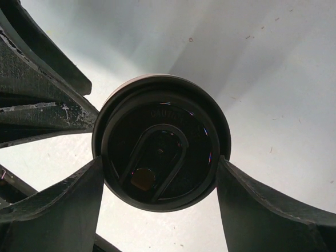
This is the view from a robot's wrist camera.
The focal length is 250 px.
How far laterally do the gripper fingers have to travel to be aligned with the black lid located at (161, 143)? -> 0.1cm right
tcp to the black lid located at (161, 143) along the approach axis, how far -> Roughly 0.7cm
